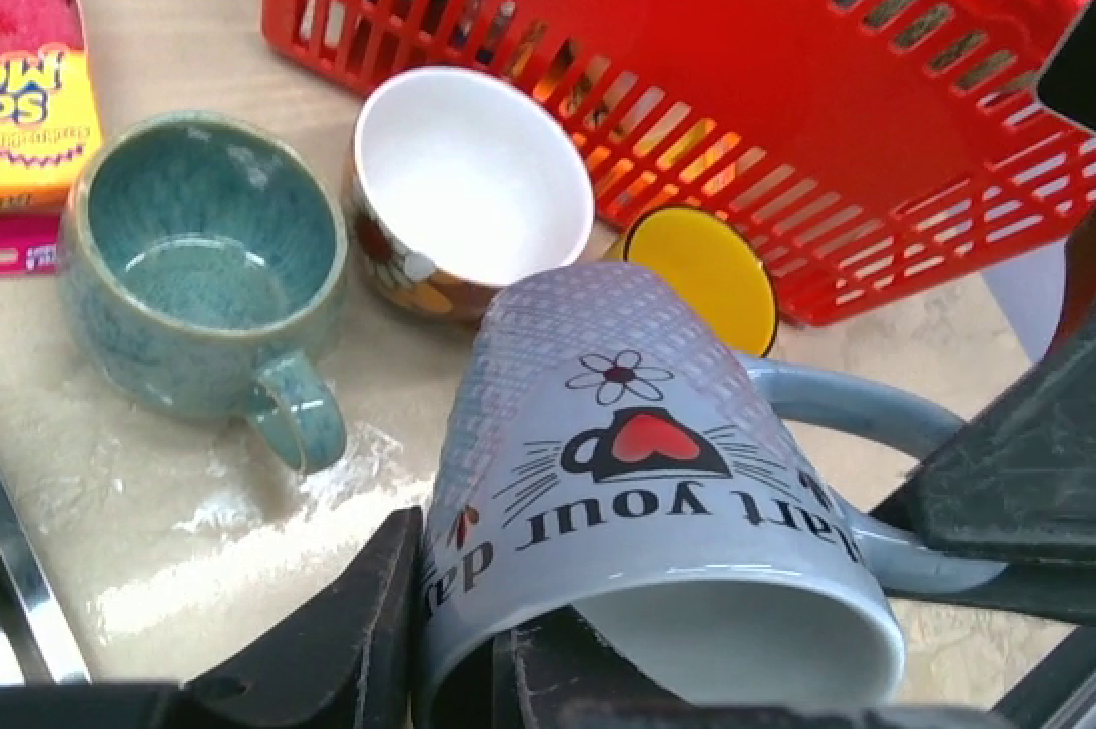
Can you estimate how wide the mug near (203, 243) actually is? I'd put it at 9.7 cm.
